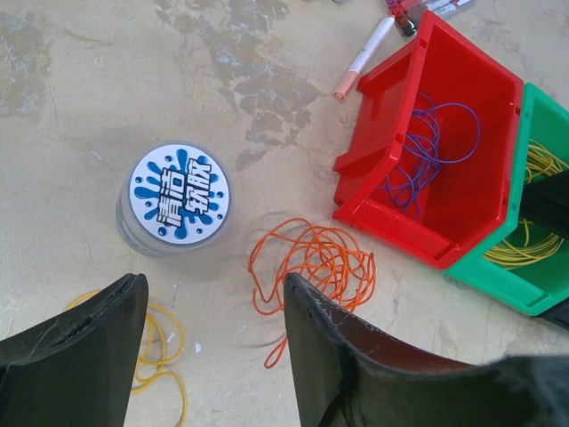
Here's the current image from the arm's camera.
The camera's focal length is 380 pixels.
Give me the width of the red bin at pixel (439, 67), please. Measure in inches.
5.4 in

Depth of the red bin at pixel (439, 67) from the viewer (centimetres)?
34.2 cm

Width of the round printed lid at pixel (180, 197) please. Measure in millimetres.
58 mm

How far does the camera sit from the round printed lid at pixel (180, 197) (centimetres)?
21.9 cm

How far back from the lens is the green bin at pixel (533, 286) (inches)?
13.8 in

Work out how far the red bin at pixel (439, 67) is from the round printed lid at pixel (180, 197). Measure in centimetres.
27.8 cm

